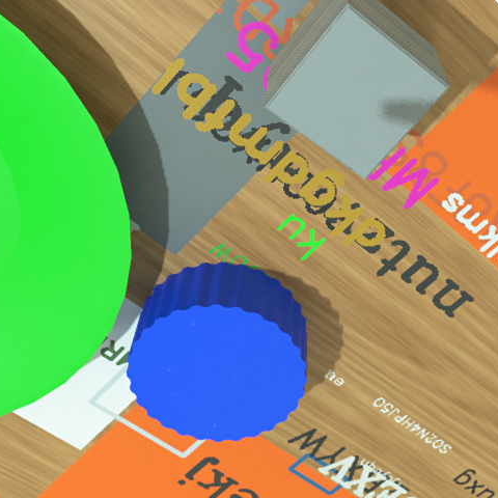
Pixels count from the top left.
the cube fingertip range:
118 mm
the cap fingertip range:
160 mm
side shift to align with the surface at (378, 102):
right: 9 mm
